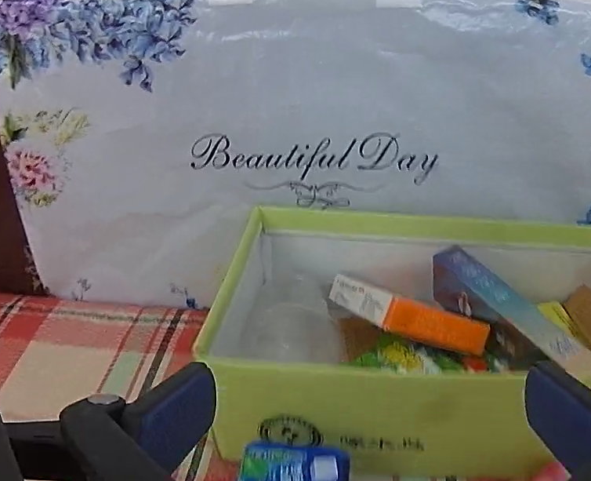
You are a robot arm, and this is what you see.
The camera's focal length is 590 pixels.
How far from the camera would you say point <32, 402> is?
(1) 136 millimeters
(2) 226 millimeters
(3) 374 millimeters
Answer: (3)
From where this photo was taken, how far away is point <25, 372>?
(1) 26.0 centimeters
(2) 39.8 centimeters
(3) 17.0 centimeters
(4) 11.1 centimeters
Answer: (2)
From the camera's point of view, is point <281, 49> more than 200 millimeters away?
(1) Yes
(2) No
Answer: (1)
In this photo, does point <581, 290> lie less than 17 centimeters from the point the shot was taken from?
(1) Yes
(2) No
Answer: (2)
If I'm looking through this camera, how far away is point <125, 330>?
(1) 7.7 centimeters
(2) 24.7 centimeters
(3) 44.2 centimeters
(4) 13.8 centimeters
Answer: (3)
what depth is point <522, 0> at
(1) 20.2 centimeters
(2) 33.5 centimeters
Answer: (2)
